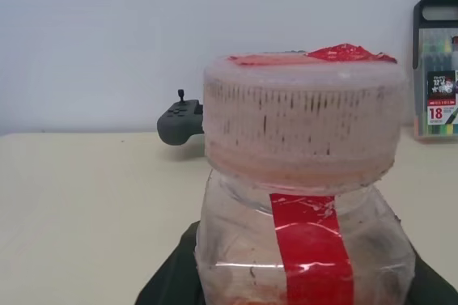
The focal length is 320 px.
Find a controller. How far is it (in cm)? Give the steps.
Position in the image: (180, 123)
Edges: (167, 111), (199, 134)
Span in pixels = √((199 − 167)² + (134 − 111)²) = 39 px
Real span ≈ 5.2 cm
Distance = focal length × real span / span in pixels = 320 × 5.2 / 39 = 42.7 cm
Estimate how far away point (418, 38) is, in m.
0.466
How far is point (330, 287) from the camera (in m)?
0.056
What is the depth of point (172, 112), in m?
0.411
